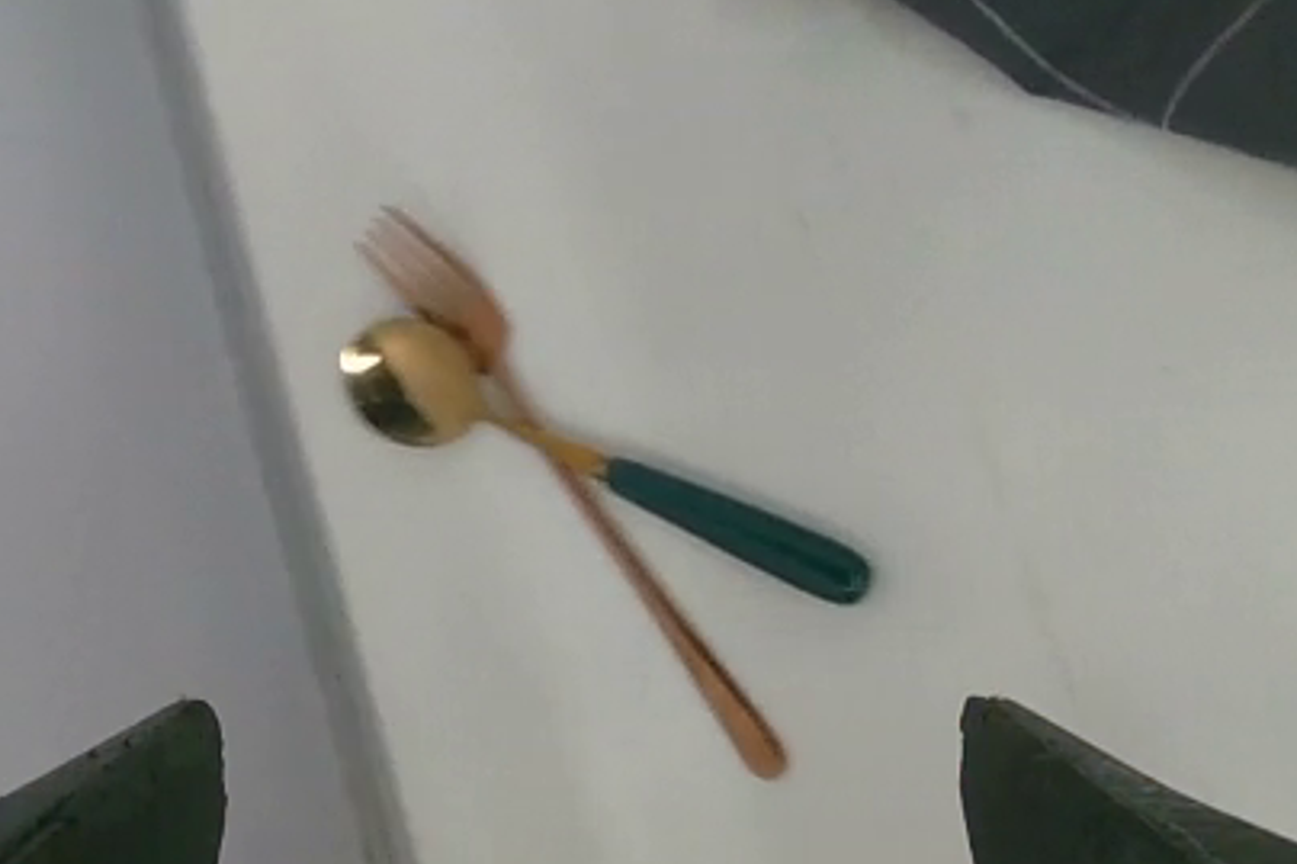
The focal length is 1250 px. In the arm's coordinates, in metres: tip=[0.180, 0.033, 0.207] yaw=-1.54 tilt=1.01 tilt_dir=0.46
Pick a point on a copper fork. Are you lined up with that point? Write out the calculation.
Copper fork: at (409, 258)
Spot straight below the gripper: (1022, 647)
Error right in the picture ~ -0.196 m
Error up in the picture ~ 0.124 m
Picture right, in the arm's axes = (cos(yaw), sin(yaw)) = (cos(-1.54), sin(-1.54)) = (0.031, -1.000)
Picture up, in the arm's axes = (-sin(yaw), cos(yaw)) = (1.000, 0.031)
Move = error right * picture right + error up * picture up = -0.196 * (0.031, -1.000) + 0.124 * (1.000, 0.031) = (0.118, 0.200) m
Goal = tip + move = (0.180, 0.033) + (0.118, 0.200) = (0.298, 0.233) m
Distance to move = sqrt(0.118**2 + 0.200**2) = 0.232 m
Lined up (within 0.02 m)? 0.232 >= 0.02, so no
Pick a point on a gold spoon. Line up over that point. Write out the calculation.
Gold spoon: at (415, 387)
Spot straight below the gripper: (1022, 647)
Error right in the picture ~ -0.176 m
Error up in the picture ~ 0.077 m
Picture right, in the arm's axes = (cos(yaw), sin(yaw)) = (cos(-1.54), sin(-1.54)) = (0.031, -1.000)
Picture up, in the arm's axes = (-sin(yaw), cos(yaw)) = (1.000, 0.031)
Move = error right * picture right + error up * picture up = -0.176 * (0.031, -1.000) + 0.077 * (1.000, 0.031) = (0.072, 0.178) m
Goal = tip + move = (0.180, 0.033) + (0.072, 0.178) = (0.252, 0.211) m
Distance to move = sqrt(0.072**2 + 0.178**2) = 0.192 m
Lined up before moving (within 0.02 m)? 0.192 >= 0.02, so no
